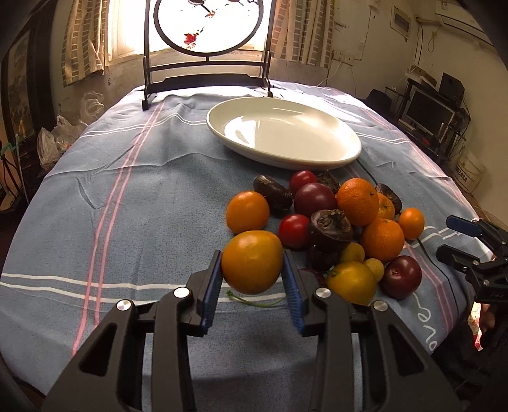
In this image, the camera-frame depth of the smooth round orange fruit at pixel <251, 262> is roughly 0.096 meters.
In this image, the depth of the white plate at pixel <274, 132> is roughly 0.314 meters.
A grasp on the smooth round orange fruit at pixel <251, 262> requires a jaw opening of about 0.034 meters.
